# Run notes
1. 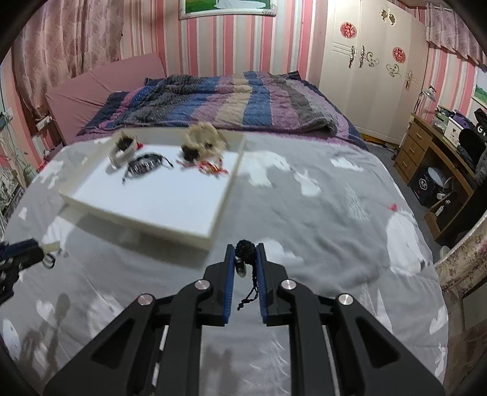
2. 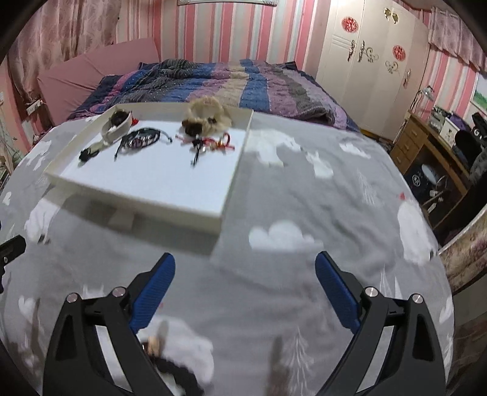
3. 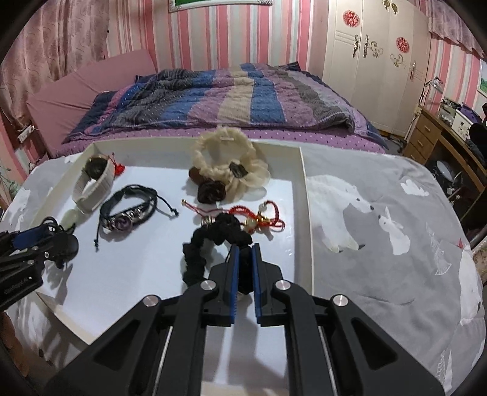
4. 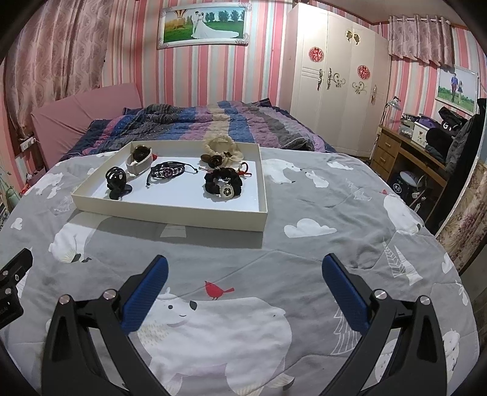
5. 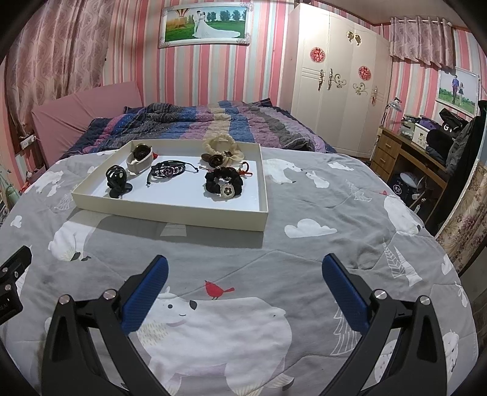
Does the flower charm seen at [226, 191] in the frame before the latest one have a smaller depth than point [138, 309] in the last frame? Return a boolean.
False
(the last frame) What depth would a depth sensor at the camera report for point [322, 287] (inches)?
About 7.2 inches
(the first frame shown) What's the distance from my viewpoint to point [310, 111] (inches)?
About 44.4 inches
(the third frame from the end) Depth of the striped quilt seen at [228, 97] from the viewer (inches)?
About 39.7 inches
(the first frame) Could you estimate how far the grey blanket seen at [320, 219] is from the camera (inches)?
About 10.1 inches
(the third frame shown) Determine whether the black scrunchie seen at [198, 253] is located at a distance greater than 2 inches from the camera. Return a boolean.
True
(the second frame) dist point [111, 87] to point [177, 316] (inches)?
About 69.8 inches
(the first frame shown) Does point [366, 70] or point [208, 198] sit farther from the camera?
Point [366, 70]
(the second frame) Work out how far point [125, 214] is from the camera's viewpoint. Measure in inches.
About 7.6 inches
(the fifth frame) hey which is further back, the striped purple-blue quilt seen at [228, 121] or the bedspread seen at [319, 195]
The striped purple-blue quilt
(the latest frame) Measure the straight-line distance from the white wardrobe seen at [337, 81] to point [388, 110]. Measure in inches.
About 36.0 inches
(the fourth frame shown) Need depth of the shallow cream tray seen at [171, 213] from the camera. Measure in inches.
About 9.2 inches
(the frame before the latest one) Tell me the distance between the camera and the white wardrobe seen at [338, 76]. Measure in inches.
About 72.6 inches
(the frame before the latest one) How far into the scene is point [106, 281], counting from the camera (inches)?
About 6.3 inches
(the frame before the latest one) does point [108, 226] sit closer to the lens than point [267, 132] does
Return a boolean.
True
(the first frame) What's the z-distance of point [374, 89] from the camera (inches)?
About 63.8 inches
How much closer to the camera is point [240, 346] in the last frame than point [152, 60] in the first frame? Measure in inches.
71.3 inches
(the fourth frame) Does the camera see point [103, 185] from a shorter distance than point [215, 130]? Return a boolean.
True
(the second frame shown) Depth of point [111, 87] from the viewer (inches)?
About 42.6 inches
